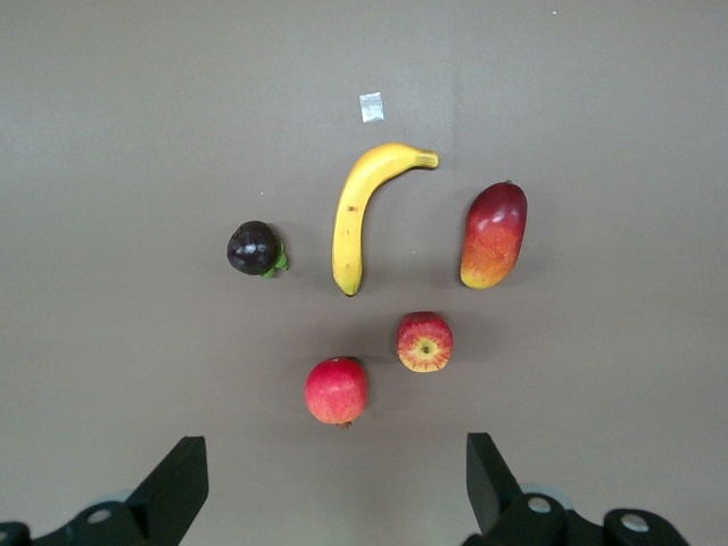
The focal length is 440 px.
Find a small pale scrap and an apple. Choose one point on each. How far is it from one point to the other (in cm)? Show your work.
Small pale scrap: pixel (371, 108), depth ≈ 49.7 cm
Apple: pixel (423, 341), depth ≈ 49.3 cm
Gap across the image ≈ 26.9 cm
Depth gap = 49.7 - 49.3 = 0.4 cm
Straight-line distance = √(gap across the image² + depth gap²) = √(26.9² + 0.4²) = 26.9 cm
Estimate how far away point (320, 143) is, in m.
0.510
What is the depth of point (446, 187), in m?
0.511
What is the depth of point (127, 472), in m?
0.631
